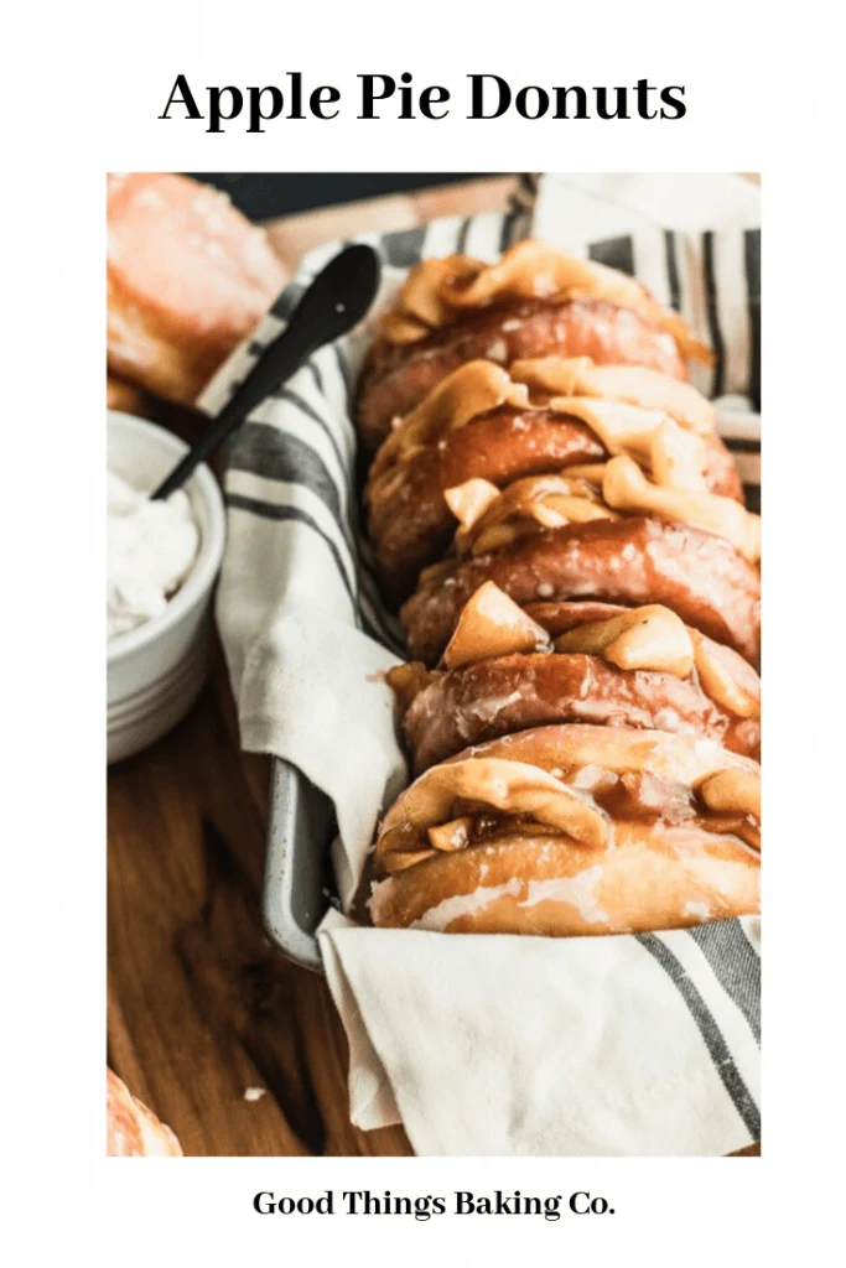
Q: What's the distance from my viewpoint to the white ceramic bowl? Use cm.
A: 39.6
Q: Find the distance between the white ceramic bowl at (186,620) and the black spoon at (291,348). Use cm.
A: 8.3
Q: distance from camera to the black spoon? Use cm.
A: 43.4
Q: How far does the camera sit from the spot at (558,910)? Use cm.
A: 32.3
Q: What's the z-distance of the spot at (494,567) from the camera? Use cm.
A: 36.0
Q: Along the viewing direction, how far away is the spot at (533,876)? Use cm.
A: 32.3
